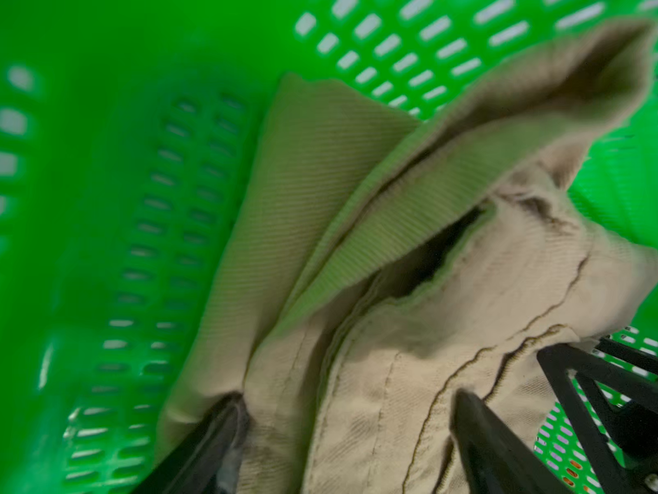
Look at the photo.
How far into the scene is the point at x=141, y=80, counting from the camera? Give it in centimeters. Roughly is fine. Format: JSON
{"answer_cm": 7}
Give me the range from the camera to the point at x=126, y=173. Give it in centimeters. Roughly is fine. Format: JSON
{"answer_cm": 8}
distance from camera to the point at x=185, y=154? Give it in centimeters. Roughly is fine. Format: JSON
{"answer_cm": 8}
Which is the far one, the point at x=635, y=460 or the point at x=88, y=469? Format: JSON
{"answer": "point at x=635, y=460"}
